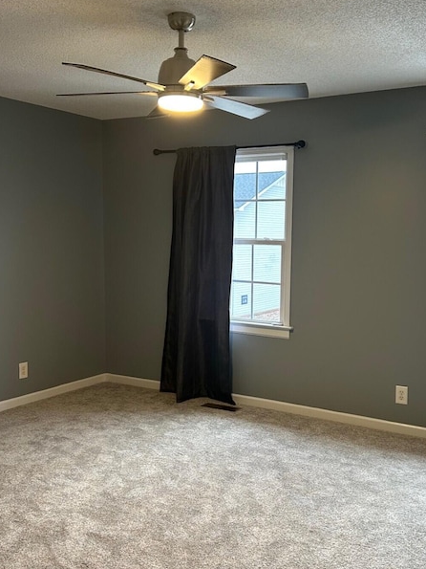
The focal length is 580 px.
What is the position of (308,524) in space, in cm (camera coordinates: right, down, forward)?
(48, 120, 288)

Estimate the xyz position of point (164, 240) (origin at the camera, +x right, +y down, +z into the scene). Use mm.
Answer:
(-425, -390, 5238)

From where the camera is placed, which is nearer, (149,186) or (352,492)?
(352,492)

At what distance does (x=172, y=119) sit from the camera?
5.15 meters

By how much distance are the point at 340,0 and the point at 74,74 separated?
2.02m

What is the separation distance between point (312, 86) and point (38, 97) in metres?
2.12

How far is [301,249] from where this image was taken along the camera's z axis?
14.9ft

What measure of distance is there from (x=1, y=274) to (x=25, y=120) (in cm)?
125

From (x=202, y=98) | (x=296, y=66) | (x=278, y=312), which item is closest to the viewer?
(x=202, y=98)

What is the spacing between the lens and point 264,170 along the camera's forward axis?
15.5ft

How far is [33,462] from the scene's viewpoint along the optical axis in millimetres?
3686

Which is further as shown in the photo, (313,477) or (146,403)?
(146,403)

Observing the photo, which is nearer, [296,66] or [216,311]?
[296,66]

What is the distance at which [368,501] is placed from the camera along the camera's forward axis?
10.3 ft

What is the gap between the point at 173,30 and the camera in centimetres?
296

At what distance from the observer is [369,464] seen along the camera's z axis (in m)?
3.63

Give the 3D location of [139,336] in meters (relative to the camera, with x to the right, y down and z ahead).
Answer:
(-0.67, 0.48, 5.47)

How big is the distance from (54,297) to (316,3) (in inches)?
136

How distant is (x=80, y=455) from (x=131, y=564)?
1337mm

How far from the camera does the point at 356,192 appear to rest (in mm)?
4264

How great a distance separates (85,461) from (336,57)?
2874mm

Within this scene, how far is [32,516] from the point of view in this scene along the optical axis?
9.80 feet

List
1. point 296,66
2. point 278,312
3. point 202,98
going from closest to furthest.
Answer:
point 202,98 < point 296,66 < point 278,312
